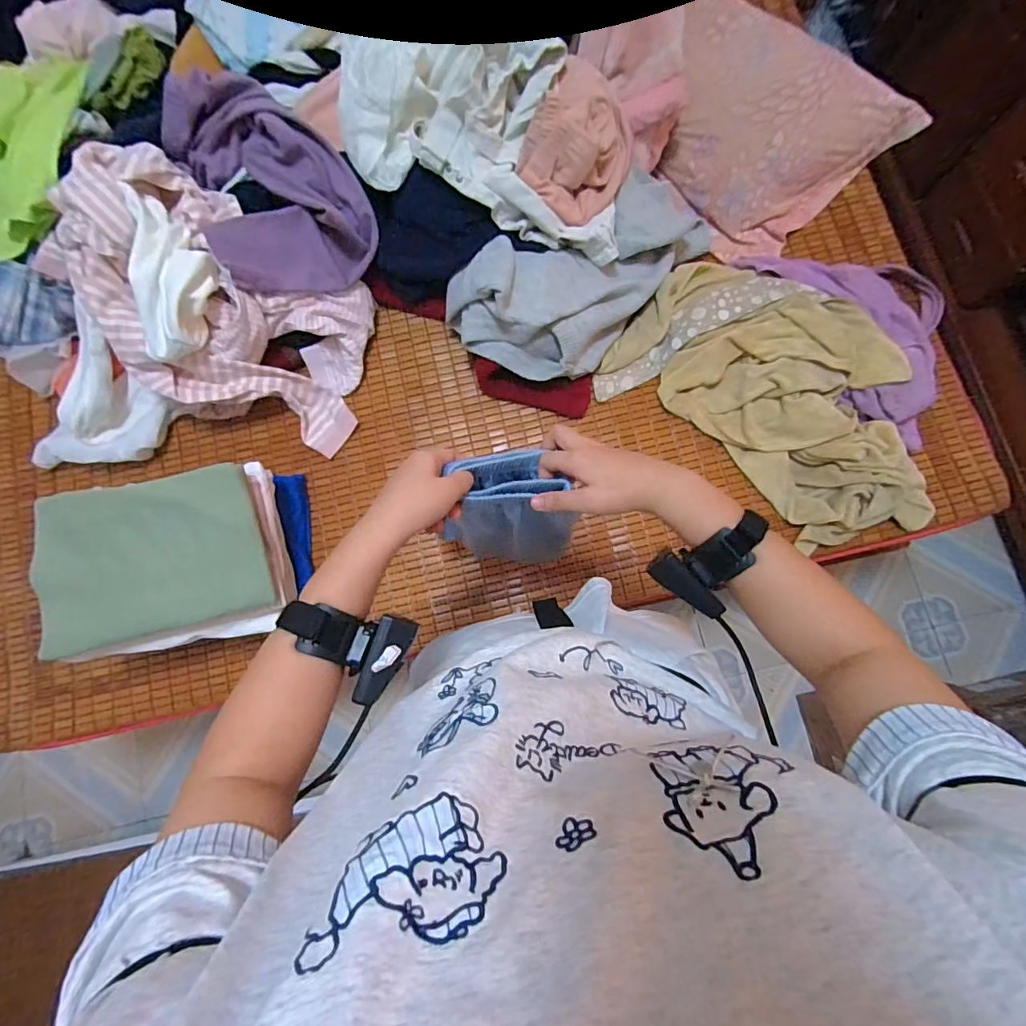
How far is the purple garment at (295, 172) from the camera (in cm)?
78.8
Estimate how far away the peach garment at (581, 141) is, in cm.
77.4
